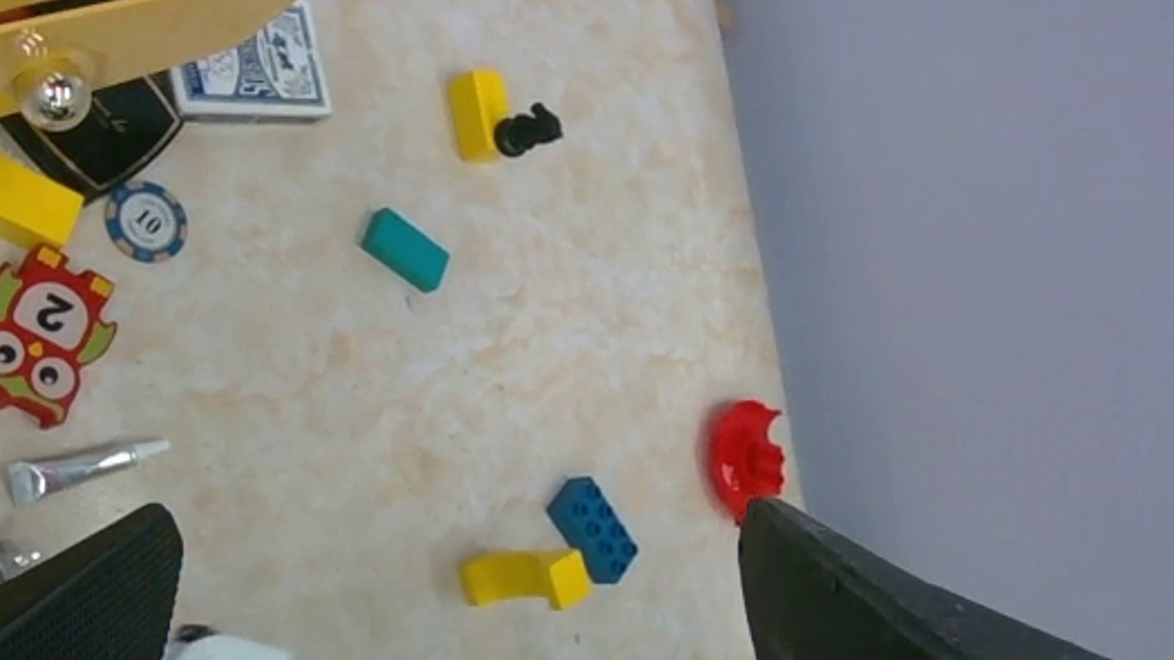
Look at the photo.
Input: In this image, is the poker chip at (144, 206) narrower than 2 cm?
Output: no
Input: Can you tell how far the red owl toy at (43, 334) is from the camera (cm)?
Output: 41.0 cm
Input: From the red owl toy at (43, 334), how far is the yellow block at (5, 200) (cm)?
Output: 5.7 cm
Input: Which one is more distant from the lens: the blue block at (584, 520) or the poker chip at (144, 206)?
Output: the blue block
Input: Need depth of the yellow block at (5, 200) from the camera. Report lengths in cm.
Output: 40.1 cm
